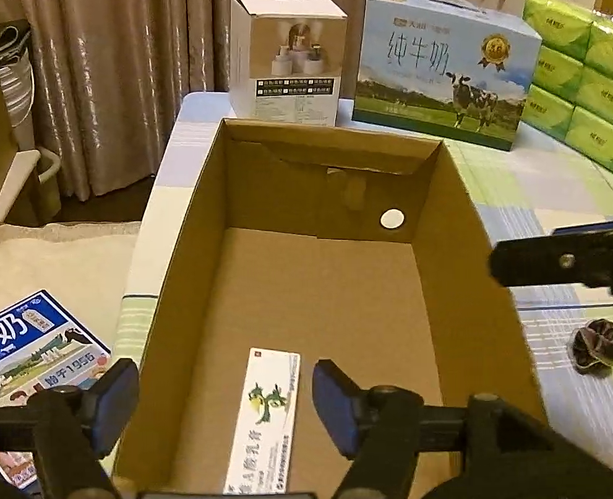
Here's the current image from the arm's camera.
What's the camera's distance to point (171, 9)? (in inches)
Depth: 51.3 in.
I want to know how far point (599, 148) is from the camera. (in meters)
Somewhere near 0.714 m.
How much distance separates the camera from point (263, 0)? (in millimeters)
About 566 mm from the camera.
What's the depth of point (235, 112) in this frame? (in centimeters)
The depth is 67.0 cm.
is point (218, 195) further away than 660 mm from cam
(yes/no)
No.
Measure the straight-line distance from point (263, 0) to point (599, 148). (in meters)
Close to 0.633 m.
